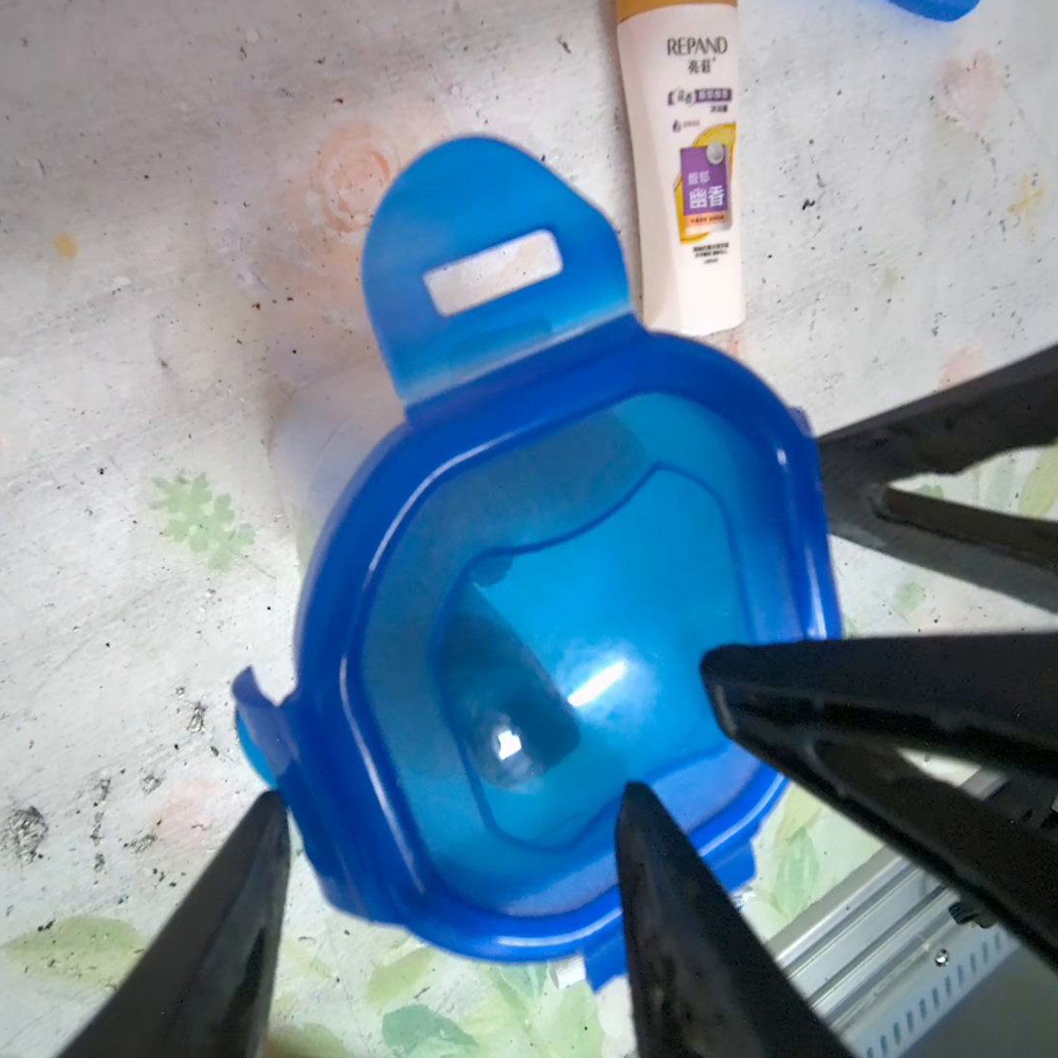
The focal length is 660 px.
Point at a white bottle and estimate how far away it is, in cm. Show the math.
Location: (678, 17)
Edge pixels: (632, 141), (734, 136)
Apparent span = √((734 − 632)² + (141 − 136)²) = 102 px
Physical span ≈ 3.4 cm
Distance = focal length × physical span / apparent span = 660 × 3.4 / 102 = 22.0 cm
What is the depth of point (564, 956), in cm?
10.1
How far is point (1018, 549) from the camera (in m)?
0.103
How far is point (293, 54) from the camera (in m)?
0.198
